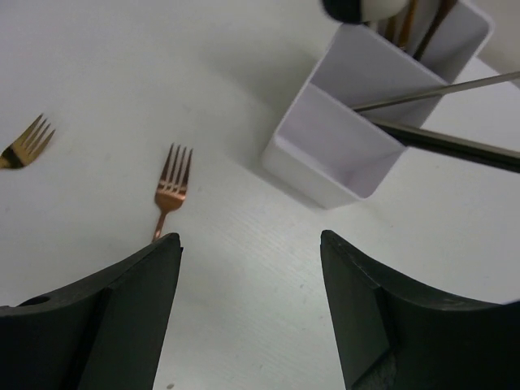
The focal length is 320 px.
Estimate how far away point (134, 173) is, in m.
0.29
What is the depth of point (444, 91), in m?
0.24
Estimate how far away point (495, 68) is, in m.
0.41
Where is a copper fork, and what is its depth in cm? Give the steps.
Position in the image: (171, 194)
Edges: (156, 191), (184, 198)
Size in the image = √((184 − 156)² + (198 − 191)²) = 29 px
Physical size ≈ 2.7 cm
Depth = focal length × physical size / size in the image = 320 × 2.7 / 29 = 29.8 cm
